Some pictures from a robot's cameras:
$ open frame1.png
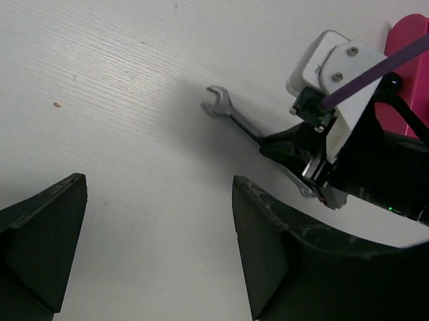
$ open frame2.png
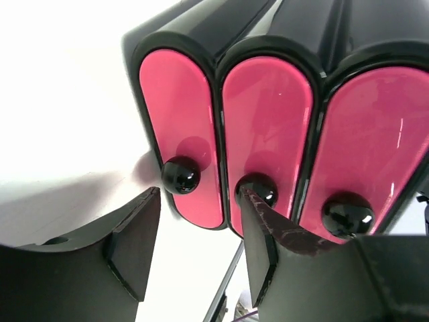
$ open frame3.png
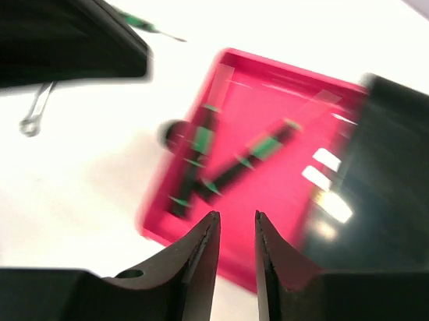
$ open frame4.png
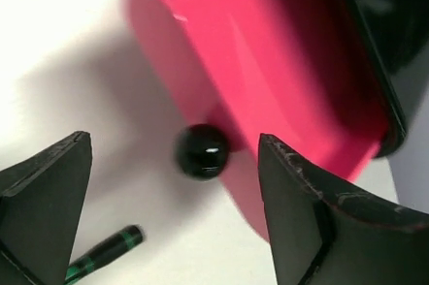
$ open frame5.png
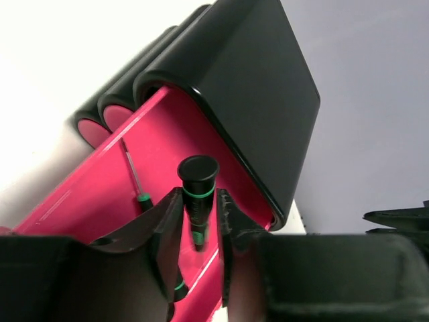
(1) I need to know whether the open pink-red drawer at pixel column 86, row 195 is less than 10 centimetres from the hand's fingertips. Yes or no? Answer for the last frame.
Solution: yes
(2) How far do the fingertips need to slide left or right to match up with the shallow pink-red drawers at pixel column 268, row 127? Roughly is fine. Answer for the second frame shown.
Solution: right by 4 centimetres
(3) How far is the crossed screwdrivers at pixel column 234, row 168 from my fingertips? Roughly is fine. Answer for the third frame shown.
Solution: ~11 centimetres
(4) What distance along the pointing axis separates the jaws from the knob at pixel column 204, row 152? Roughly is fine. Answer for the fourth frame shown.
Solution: ~2 centimetres
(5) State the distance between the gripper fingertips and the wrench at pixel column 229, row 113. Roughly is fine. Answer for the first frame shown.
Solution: ~21 centimetres
